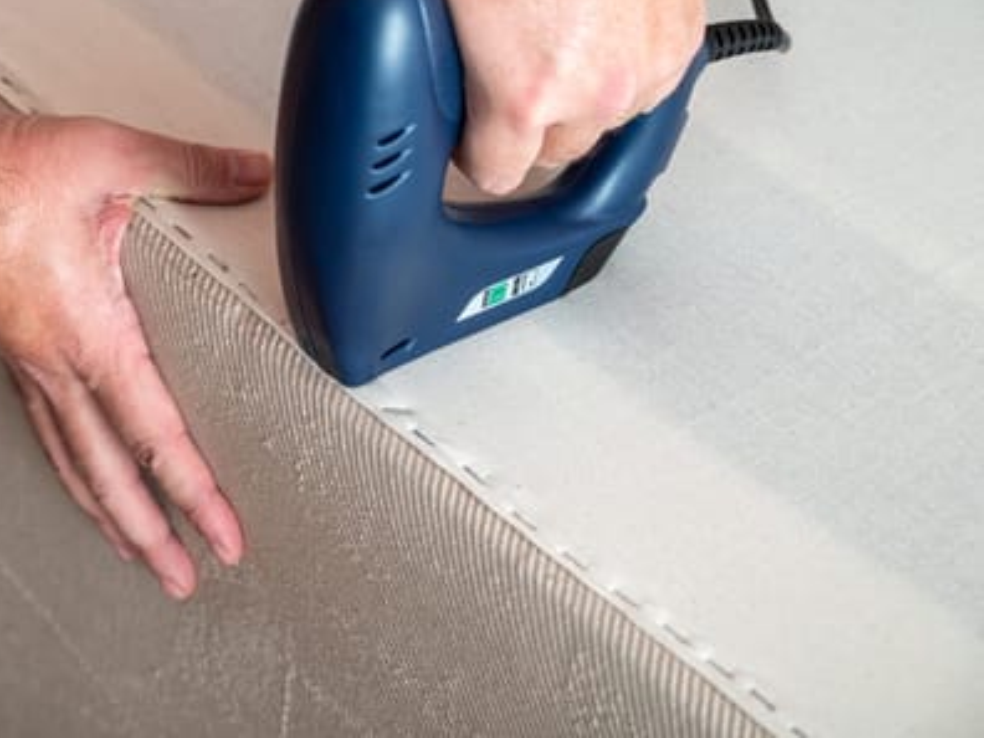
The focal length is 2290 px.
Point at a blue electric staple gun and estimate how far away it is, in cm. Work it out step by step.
Location: (401, 160)
Edge pixels: (282, 229), (783, 45)
Apparent size = sqrt((783 - 282)^2 + (229 - 45)^2) = 534 px
Real size: about 18.0 cm
Distance = focal length * real size / apparent size = 2290 * 18.0 / 534 = 77.2 cm
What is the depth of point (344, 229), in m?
0.764
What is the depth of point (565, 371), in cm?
83.1
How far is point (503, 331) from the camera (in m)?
0.849
